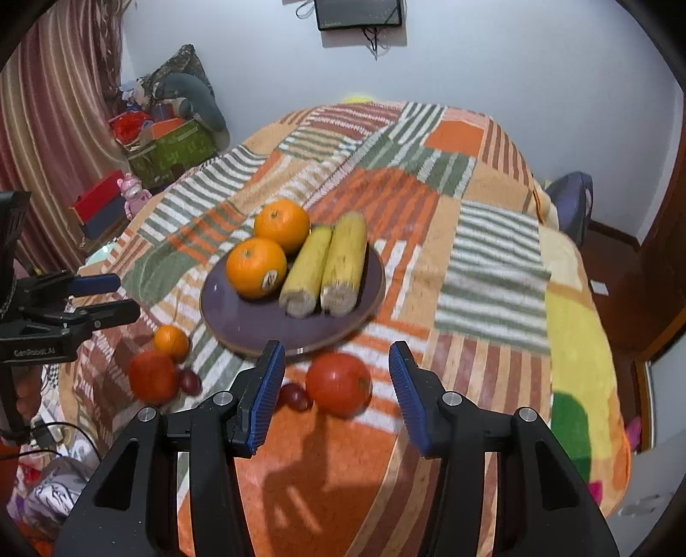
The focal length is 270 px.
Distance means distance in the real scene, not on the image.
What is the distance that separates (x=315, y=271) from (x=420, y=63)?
129.6cm

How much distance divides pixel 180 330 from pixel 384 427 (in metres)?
0.206

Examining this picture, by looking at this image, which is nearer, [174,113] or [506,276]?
[506,276]

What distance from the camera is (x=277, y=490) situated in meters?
0.132

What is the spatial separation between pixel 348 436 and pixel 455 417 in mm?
126

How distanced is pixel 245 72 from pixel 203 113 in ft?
1.161

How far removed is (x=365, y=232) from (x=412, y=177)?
8.16 inches

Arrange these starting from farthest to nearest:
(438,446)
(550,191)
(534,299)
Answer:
1. (550,191)
2. (534,299)
3. (438,446)

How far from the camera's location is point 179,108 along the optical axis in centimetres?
111.2

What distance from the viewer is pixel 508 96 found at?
889 mm

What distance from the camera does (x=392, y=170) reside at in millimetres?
408

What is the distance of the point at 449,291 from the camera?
0.845 feet

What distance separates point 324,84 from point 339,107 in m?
0.804

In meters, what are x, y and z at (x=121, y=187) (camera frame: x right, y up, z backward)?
(-0.862, 0.364, -0.722)

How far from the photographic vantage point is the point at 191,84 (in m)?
1.059

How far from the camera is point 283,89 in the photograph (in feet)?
3.869

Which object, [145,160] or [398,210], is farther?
[145,160]

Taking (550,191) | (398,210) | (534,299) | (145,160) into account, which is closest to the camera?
(534,299)

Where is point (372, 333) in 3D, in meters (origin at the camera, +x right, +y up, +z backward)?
(0.026, -0.047, -0.225)

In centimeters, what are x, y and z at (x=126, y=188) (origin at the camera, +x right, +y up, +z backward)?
(-83.0, 35.5, -72.4)

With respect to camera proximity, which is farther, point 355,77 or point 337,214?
point 355,77

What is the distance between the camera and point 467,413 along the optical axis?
0.222ft

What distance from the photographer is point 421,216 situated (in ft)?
1.104
